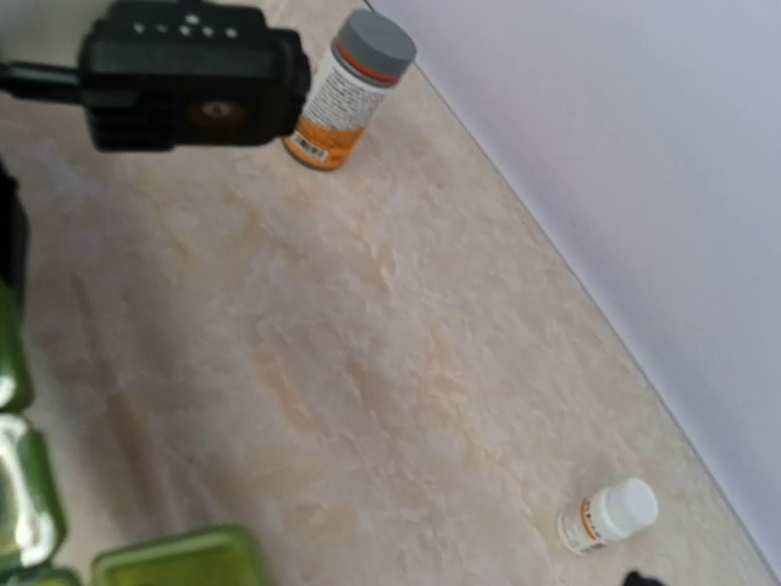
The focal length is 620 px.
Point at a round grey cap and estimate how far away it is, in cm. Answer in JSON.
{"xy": [370, 37], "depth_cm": 37.3}
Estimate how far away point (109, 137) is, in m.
0.140
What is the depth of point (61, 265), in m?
0.296
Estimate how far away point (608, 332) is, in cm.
52.9
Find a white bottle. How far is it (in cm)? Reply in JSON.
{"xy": [611, 515], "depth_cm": 33.7}
